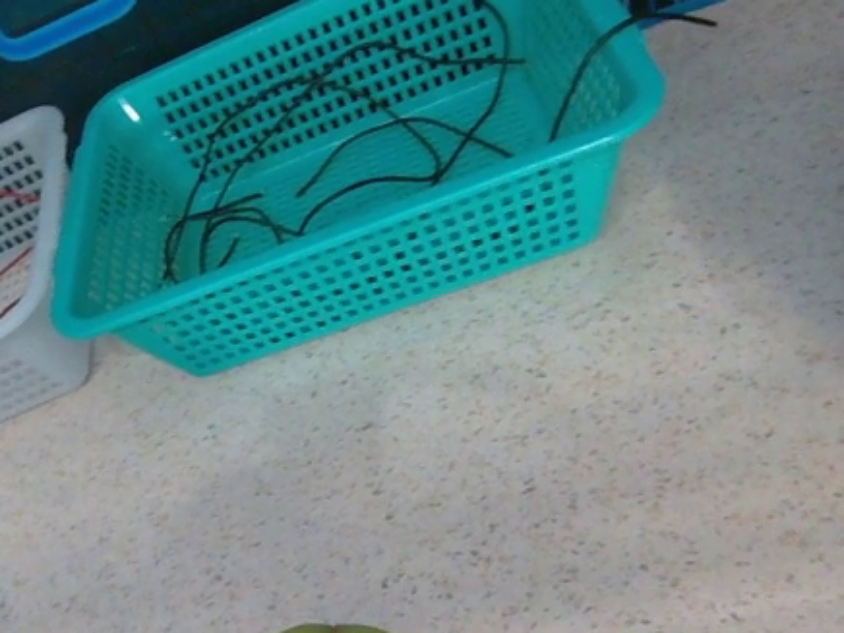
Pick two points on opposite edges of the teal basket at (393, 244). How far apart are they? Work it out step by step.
True size ≈ 35.3 cm
Edges: (54, 297), (640, 33)
Size in the image = √((640 - 54)² + (297 - 33)²) = 643 px
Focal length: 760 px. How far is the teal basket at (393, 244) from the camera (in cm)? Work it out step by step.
Depth = focal length · true size / size in the image = 760 · 35.3 / 643 = 41.7 cm
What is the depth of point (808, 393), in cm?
35.6
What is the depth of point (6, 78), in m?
0.60
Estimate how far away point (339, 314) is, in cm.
46.8
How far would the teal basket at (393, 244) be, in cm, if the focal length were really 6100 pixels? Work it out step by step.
Depth = focal length · true size / size in the image = 6100 · 35.3 / 643 = 334.9 cm
